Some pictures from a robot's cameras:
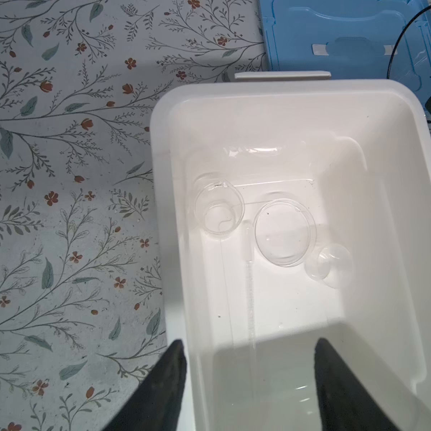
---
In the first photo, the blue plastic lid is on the right.
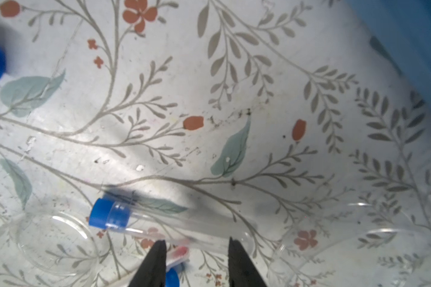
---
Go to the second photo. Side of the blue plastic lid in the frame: left.
